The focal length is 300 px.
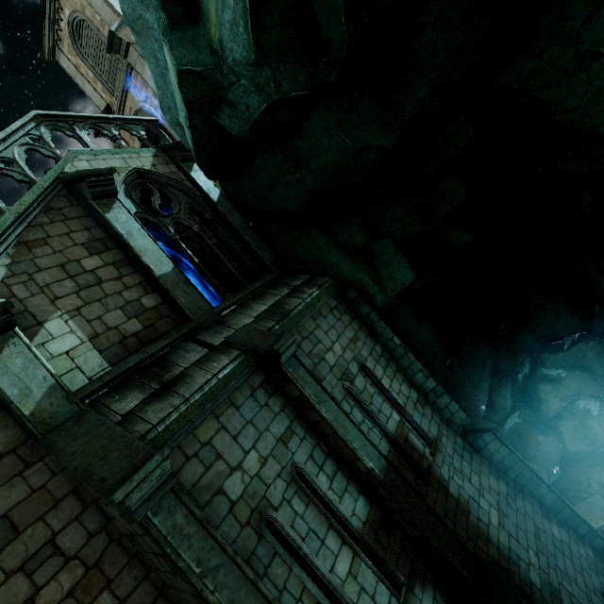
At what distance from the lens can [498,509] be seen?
8156mm

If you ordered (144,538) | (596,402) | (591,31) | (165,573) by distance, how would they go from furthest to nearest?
(596,402) → (591,31) → (165,573) → (144,538)

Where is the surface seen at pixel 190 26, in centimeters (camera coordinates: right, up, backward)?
(-181, 444, -488)

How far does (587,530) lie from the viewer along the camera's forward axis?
30.1 ft

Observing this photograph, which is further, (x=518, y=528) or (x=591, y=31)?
(x=518, y=528)

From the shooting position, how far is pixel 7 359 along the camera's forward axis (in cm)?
453

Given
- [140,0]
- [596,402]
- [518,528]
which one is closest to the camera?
[140,0]

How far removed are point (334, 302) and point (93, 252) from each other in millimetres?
6144

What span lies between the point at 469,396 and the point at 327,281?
867 cm

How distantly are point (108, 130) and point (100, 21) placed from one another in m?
10.8

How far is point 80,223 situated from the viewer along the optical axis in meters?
6.78

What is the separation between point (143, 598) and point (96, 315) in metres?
4.68

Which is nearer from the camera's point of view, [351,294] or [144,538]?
[144,538]

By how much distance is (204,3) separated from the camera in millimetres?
4691

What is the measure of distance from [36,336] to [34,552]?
3169mm

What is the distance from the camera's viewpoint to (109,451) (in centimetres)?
408

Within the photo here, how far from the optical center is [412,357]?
9273mm

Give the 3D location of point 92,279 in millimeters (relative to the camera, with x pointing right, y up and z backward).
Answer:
(-4361, 463, -6301)

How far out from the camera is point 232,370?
18.7 feet

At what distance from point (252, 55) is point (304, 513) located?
24.3 ft

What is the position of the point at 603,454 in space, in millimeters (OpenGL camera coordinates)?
(13682, -6916, -13703)

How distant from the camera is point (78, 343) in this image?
5.54 meters

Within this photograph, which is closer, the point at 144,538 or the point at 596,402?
the point at 144,538
